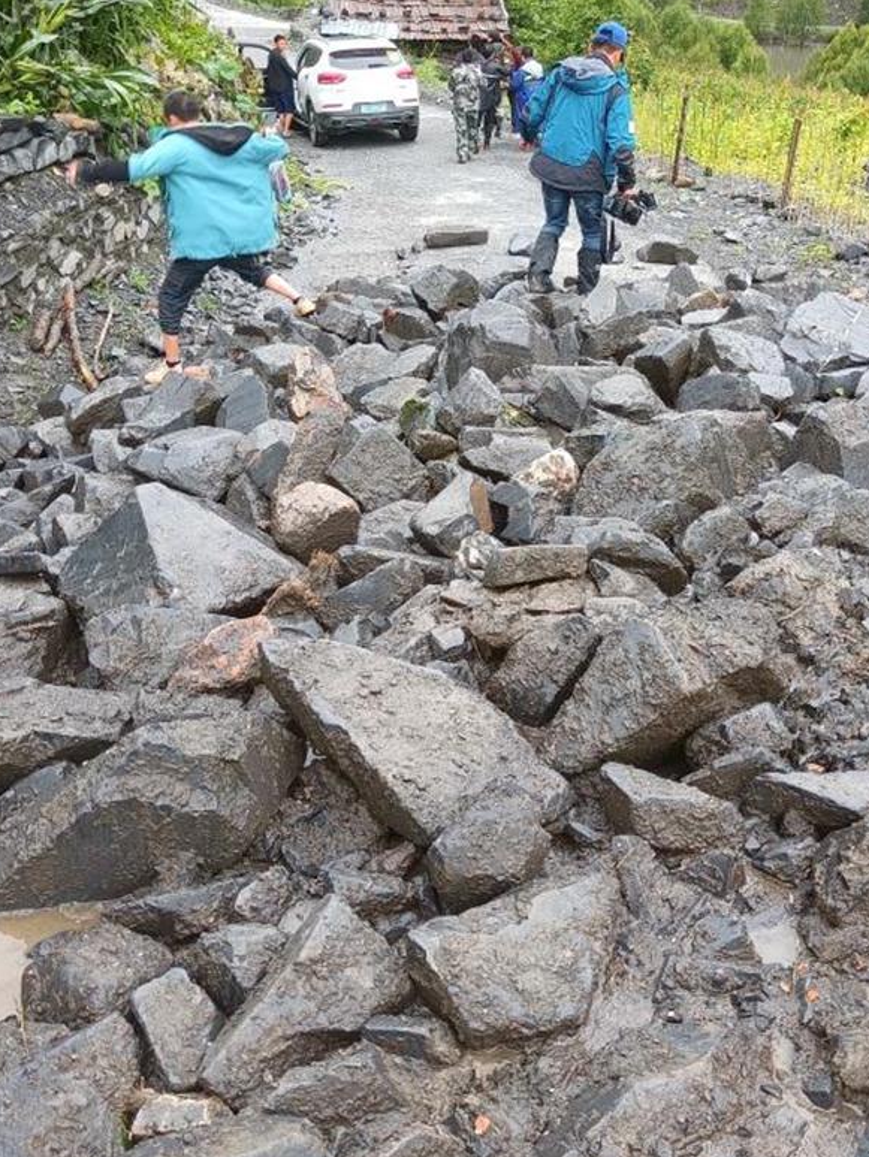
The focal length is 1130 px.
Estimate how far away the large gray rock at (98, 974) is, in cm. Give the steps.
Opposite edges: (23, 1015), (171, 952)
Actual size ≈ 40.1 cm
Size in pixels = √((171 - 23)² + (1015 - 952)²) = 161 px
Depth = focal length · actual size / size in pixels = 1130 · 40.1 / 161 = 281.4 cm
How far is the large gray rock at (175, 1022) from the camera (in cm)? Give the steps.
Opposite edges: (153, 978), (194, 1089)
Actual size ≈ 27.8 cm
Size in pixels = √((194 - 153)² + (1089 - 978)²) = 118 px
Depth = focal length · actual size / size in pixels = 1130 · 27.8 / 118 = 266.2 cm
